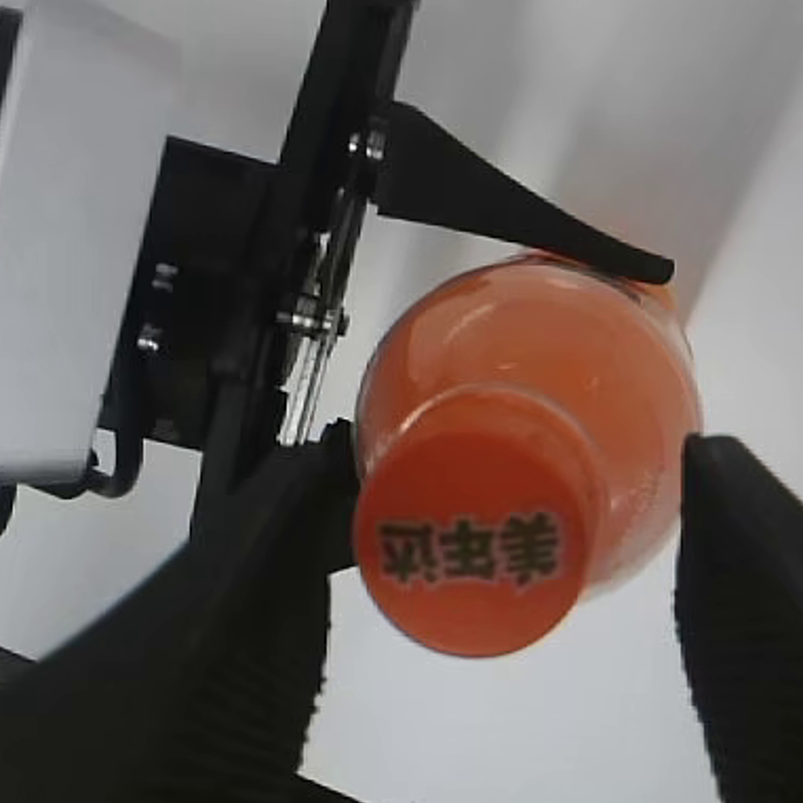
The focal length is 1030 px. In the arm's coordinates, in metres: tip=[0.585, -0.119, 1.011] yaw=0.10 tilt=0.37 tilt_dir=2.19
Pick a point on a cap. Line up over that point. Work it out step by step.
Cap: pixel (471, 544)
Spot straight below the gripper: (507, 515)
Error right in the picture ~ -0.004 m
Error up in the picture ~ -0.004 m
Picture right, in the arm's axes = (cos(yaw), sin(yaw)) = (cos(0.10), sin(0.10)) = (0.995, 0.100)
Picture up, in the arm's axes = (-sin(yaw), cos(yaw)) = (-0.100, 0.995)
Move = error right * picture right + error up * picture up = -0.004 * (0.995, 0.100) + (-0.004) * (-0.100, 0.995) = (-0.004, -0.004) m
Goal = tip + move = (0.585, -0.119) + (-0.004, -0.004) = (0.581, -0.123) m
Length of the move = sqrt((-0.004)**2 + (-0.004)**2) = 0.006 m
Already lined up (within 0.02 m)? 0.006 < 0.02, so yes
